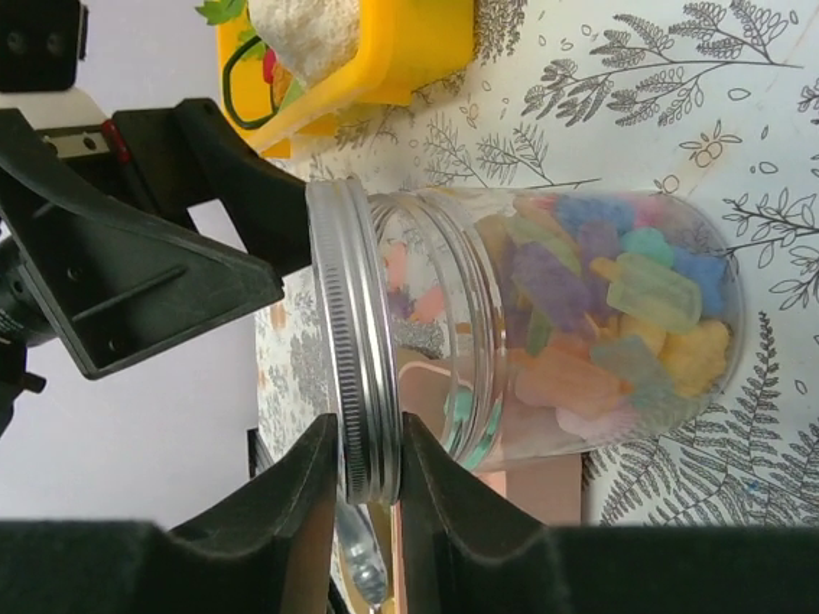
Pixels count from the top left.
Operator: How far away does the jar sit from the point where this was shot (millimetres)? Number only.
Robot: 142
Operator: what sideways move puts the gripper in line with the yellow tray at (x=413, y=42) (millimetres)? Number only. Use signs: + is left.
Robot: -18
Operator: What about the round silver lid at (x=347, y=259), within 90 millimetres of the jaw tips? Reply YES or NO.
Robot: YES
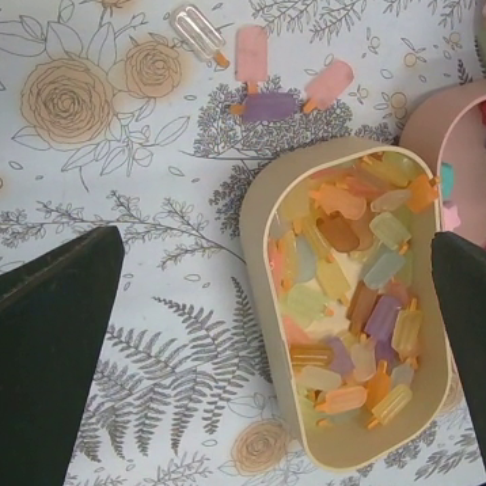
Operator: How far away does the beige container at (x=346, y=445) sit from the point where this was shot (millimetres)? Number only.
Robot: 316
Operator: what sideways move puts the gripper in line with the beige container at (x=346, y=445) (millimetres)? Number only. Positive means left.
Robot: -41
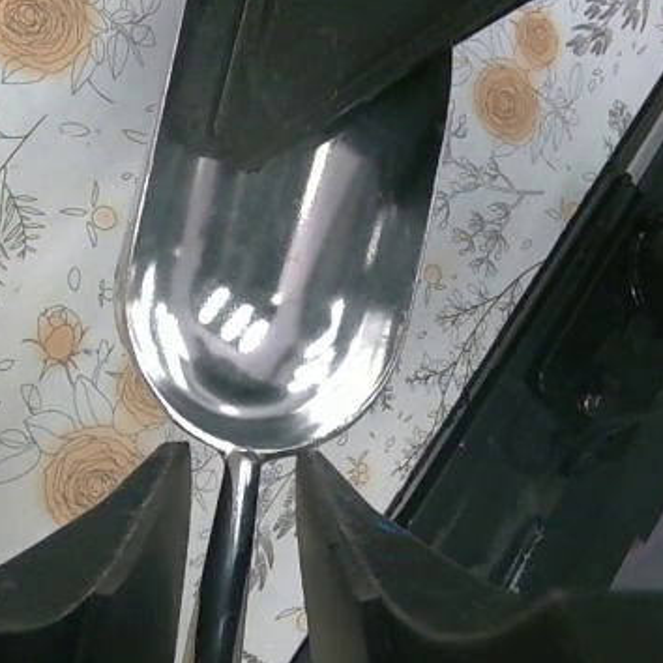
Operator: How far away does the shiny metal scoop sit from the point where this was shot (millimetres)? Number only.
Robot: 151
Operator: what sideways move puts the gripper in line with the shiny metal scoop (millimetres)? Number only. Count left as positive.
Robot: -6
